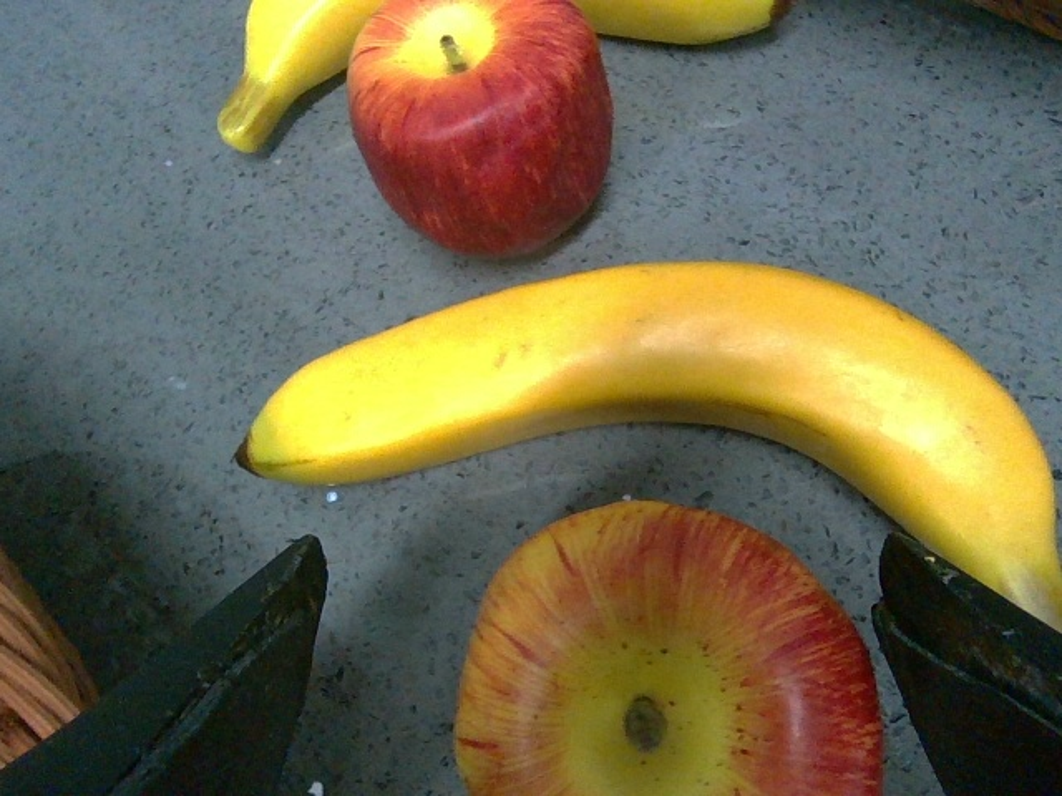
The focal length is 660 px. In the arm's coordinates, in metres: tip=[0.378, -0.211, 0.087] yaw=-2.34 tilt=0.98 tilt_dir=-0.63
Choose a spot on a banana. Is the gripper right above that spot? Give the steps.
Banana: pixel (790, 357)
Spot straight below the gripper: (588, 547)
Offset right in the image ≈ 0.041 m
Offset up in the image ≈ 0.047 m
Image right, in the arm's axes = (cos(yaw), sin(yaw)) = (cos(-2.34), sin(-2.34)) = (-0.696, -0.718)
Image up, in the arm's axes = (-sin(yaw), cos(yaw)) = (0.718, -0.696)
Move = offset right * image right + offset up * image up = 0.041 * (-0.696, -0.718) + 0.047 * (0.718, -0.696) = (0.005, -0.062) m
New position = tip + move = (0.378, -0.211) + (0.005, -0.062) = (0.383, -0.273) m
Distance to move = sqrt(0.005^2 + (-0.062)^2) = 0.062 m
Lined up (within 0.02 m)? 0.062 >= 0.02, so no
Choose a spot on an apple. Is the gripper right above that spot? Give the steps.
Apple: pixel (482, 100)
Spot straight below the gripper: (588, 547)
Offset right in the image ≈ -0.021 m
Offset up in the image ≈ 0.102 m
Image right, in the arm's axes = (cos(yaw), sin(yaw)) = (cos(-2.34), sin(-2.34)) = (-0.696, -0.718)
Image up, in the arm's axes = (-sin(yaw), cos(yaw)) = (0.718, -0.696)
Move = offset right * image right + offset up * image up = -0.021 * (-0.696, -0.718) + 0.102 * (0.718, -0.696) = (0.088, -0.056) m
New position = tip + move = (0.378, -0.211) + (0.088, -0.056) = (0.466, -0.267) m
Distance to move = sqrt(0.088^2 + (-0.056)^2) = 0.104 m
Lined up (within 0.02 m)? 0.104 >= 0.02, so no
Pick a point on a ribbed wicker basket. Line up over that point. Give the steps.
Ribbed wicker basket: pixel (45, 684)
Spot straight below the gripper: (588, 547)
Offset right in the image ≈ -0.111 m
Offset up in the image ≈ -0.019 m
Image right, in the arm's axes = (cos(yaw), sin(yaw)) = (cos(-2.34), sin(-2.34)) = (-0.696, -0.718)
Image up, in the arm's axes = (-sin(yaw), cos(yaw)) = (0.718, -0.696)
Move = offset right * image right + offset up * image up = -0.111 * (-0.696, -0.718) + (-0.019) * (0.718, -0.696) = (0.064, 0.093) m
New position = tip + move = (0.378, -0.211) + (0.064, 0.093) = (0.442, -0.118) m
Distance to move = sqrt(0.064^2 + 0.093^2) = 0.113 m
Lined up before the move (within 0.02 m)? 0.113 >= 0.02, so no
